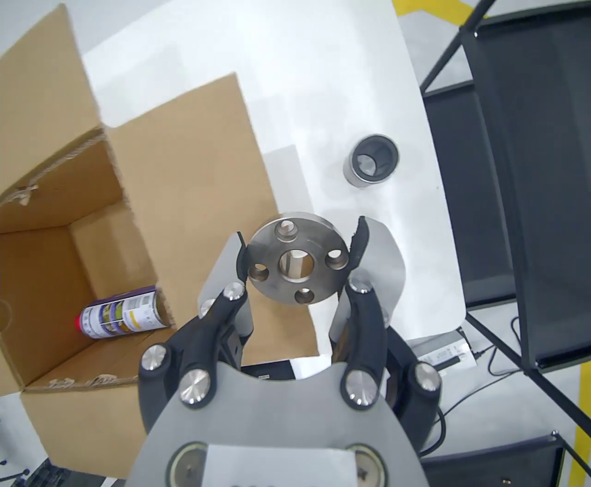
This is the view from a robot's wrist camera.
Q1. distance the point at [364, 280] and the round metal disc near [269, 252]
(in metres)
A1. 0.050 m

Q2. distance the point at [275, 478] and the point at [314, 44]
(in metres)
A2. 0.395 m

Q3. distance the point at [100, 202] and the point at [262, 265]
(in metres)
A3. 0.357 m

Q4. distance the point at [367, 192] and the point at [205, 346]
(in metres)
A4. 0.288 m

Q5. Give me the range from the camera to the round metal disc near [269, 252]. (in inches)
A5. 4.6 in

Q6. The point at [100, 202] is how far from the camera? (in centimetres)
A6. 33.5 cm

